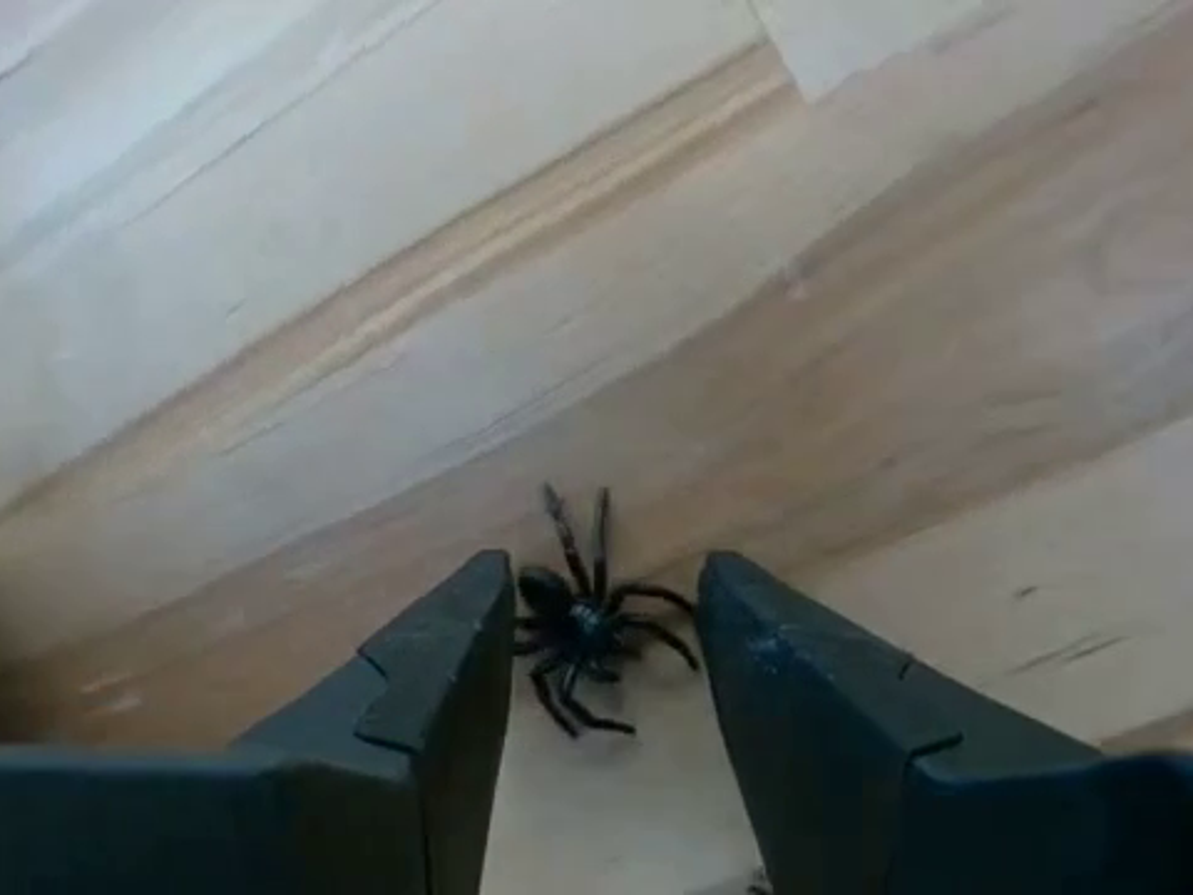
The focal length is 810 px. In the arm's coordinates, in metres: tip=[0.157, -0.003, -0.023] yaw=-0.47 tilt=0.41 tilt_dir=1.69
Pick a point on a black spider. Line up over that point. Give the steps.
Black spider: at (590, 632)
Spot straight below the gripper: (624, 594)
Error right in the image ≈ -0.003 m
Error up in the image ≈ -0.005 m
Image right, in the arm's axes = (cos(yaw), sin(yaw)) = (cos(-0.47), sin(-0.47)) = (0.892, -0.453)
Image up, in the arm's axes = (-sin(yaw), cos(yaw)) = (0.453, 0.892)
Move = error right * image right + error up * image up = -0.003 * (0.892, -0.453) + (-0.005) * (0.453, 0.892) = (-0.005, -0.003) m
New position = tip + move = (0.157, -0.003) + (-0.005, -0.003) = (0.152, -0.006) m
Length of the move = sqrt((-0.005)^2 + (-0.003)^2) = 0.006 m
Lined up to begin with (within 0.02 m)? 0.006 < 0.02, so yes
